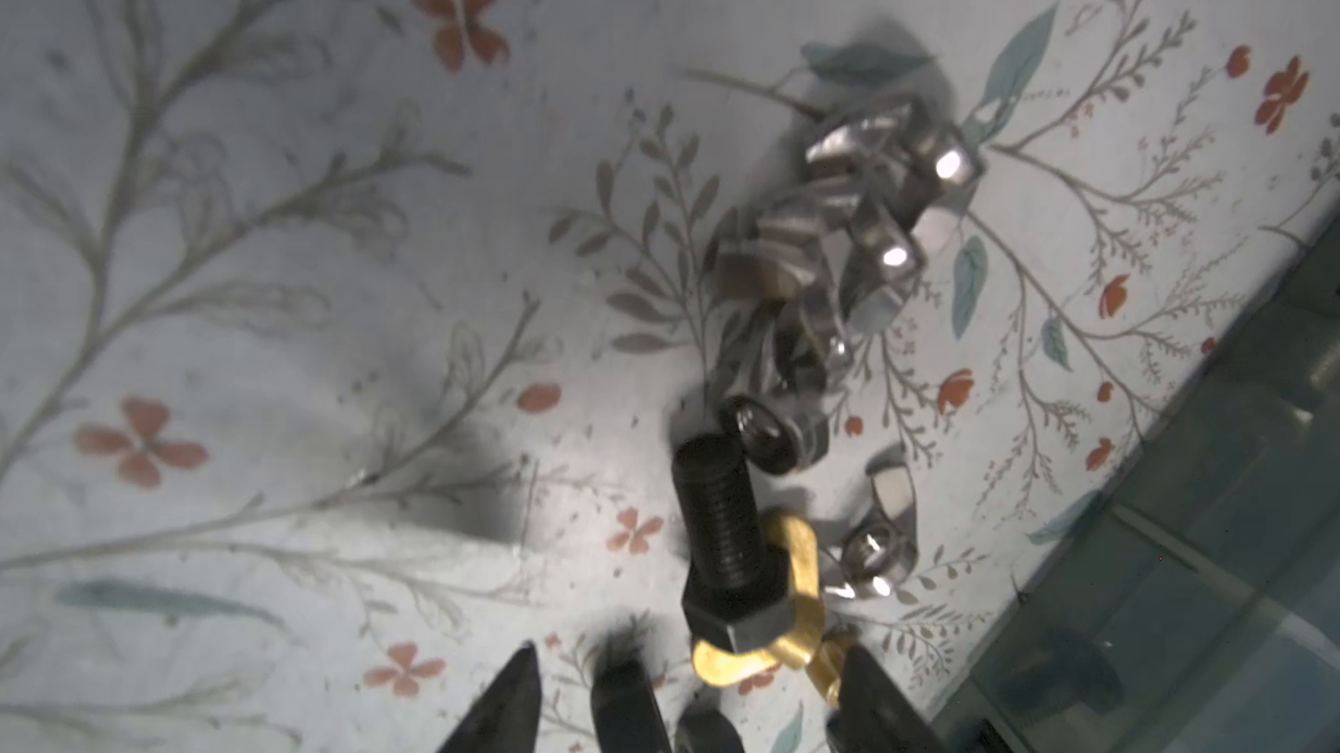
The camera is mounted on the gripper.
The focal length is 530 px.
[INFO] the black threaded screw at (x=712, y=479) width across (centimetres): 1.5
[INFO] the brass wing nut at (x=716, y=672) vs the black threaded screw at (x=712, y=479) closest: black threaded screw
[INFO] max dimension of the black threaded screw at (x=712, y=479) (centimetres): 3.1
